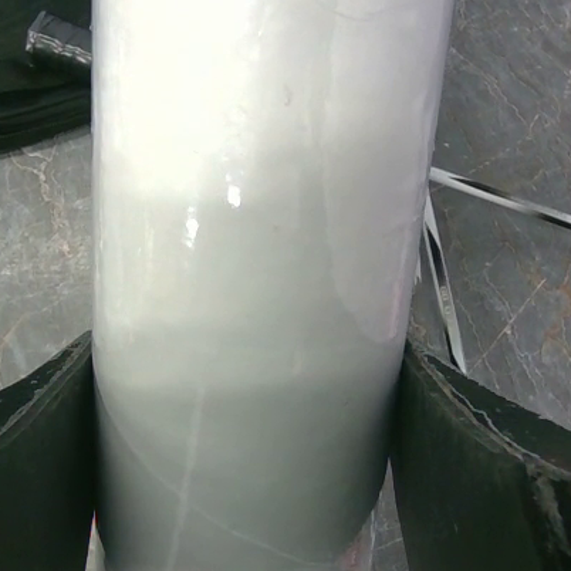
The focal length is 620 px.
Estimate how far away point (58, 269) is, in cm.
32.6
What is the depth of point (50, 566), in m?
0.097
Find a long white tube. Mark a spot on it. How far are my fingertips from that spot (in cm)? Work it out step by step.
Where the fingertips would meet: at (247, 341), depth ≈ 15.0 cm
Long white tube: at (272, 29), depth ≈ 8.6 cm
Ahead = object depth - fingertip depth = 8.6 - 15.0 = -6.4 cm
Right of the fingertips ≈ 0.4 cm
Down from the fingertips ≈ -5.1 cm
Distance = sqrt(ahead^2 + right^2 + down^2) = sqrt((-6.4)^2 + 0.4^2 + (-5.1)^2) = 8.2 cm
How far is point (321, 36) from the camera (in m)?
0.087
